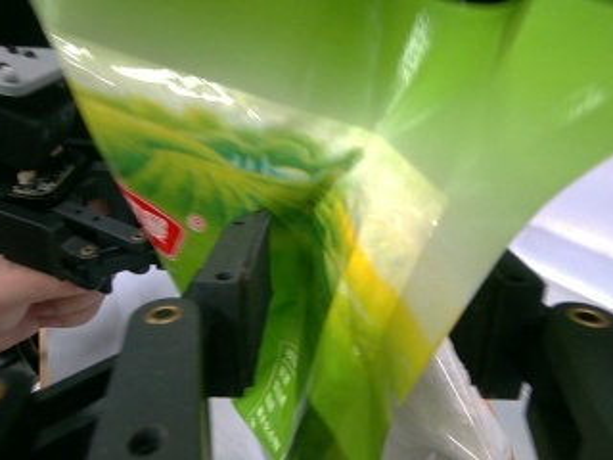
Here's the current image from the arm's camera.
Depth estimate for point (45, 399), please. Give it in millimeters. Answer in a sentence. From the lens, point (45, 399) is about 66 mm away.
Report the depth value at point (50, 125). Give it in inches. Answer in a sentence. Looking through the camera, point (50, 125) is about 7.7 in away.
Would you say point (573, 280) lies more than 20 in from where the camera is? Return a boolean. False
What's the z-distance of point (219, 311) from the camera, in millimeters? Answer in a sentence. Point (219, 311) lies at roughly 76 mm from the camera.
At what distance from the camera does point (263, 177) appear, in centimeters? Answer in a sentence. The estimated depth of point (263, 177) from the camera is 13.2 cm.
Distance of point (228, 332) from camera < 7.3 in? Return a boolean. True
